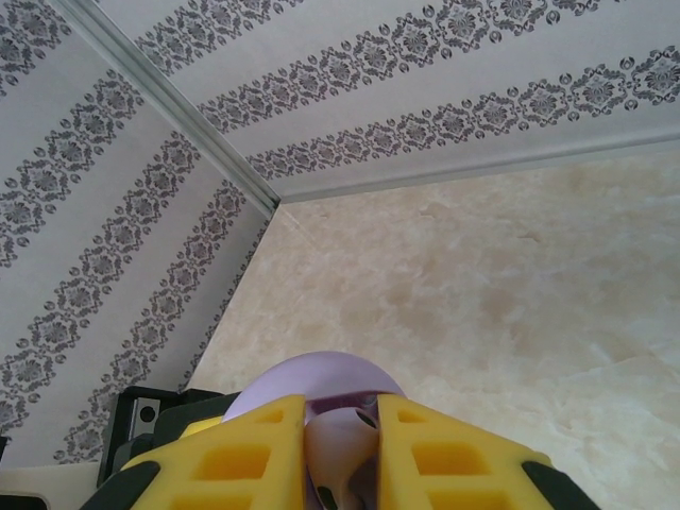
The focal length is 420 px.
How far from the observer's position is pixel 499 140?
1.939ft

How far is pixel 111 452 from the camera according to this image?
5.85 inches

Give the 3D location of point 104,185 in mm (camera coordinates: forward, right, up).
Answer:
(673, -382, 120)

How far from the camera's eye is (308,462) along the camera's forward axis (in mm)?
83

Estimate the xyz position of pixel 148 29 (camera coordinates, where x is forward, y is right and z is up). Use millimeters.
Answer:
(645, -300, 359)

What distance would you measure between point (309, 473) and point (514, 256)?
0.475 meters

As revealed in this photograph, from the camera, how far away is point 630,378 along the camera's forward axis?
1.211ft

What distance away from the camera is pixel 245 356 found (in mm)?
664

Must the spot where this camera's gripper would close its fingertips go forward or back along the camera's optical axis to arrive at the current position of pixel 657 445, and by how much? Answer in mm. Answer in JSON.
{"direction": "forward", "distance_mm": 241}

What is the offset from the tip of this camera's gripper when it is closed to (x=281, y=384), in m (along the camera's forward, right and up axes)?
(0.004, -0.014, 0.006)

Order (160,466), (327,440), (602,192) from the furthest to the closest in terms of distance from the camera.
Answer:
(602,192) > (327,440) > (160,466)

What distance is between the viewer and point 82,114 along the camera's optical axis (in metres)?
0.647

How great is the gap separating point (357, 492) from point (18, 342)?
2.218 feet

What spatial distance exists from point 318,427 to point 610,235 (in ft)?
1.569

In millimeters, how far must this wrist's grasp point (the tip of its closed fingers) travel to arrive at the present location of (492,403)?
380

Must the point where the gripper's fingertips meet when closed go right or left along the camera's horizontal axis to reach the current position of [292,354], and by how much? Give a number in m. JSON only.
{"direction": "left", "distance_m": 0.070}

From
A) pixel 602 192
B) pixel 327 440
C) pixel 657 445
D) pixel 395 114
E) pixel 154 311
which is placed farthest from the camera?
pixel 154 311

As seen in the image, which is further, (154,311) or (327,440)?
(154,311)

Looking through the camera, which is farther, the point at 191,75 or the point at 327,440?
the point at 191,75

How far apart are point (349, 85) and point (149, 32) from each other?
1.090 feet

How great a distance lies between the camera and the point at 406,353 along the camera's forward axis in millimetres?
510

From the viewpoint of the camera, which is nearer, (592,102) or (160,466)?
(160,466)

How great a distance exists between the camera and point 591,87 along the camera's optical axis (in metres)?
0.483

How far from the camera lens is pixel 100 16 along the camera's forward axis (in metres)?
0.647

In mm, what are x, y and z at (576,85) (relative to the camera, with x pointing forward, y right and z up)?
(487, 278, 205)

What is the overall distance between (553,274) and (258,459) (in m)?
0.466

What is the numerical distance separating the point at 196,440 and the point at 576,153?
1.988 ft
